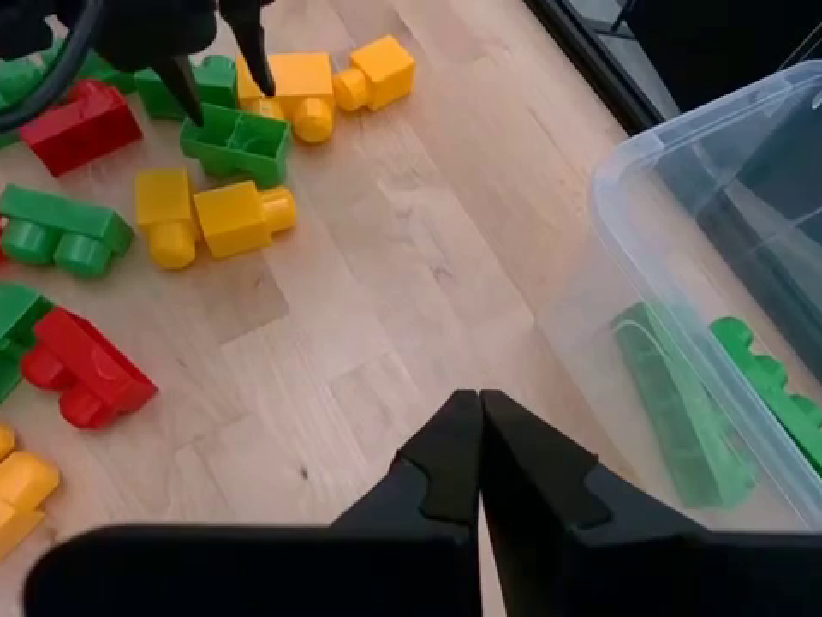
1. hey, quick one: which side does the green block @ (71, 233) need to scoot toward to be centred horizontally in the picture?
right
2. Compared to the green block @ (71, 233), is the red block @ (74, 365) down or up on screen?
down
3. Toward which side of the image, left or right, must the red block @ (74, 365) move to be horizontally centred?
right
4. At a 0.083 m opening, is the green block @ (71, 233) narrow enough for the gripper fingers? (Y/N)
Y.
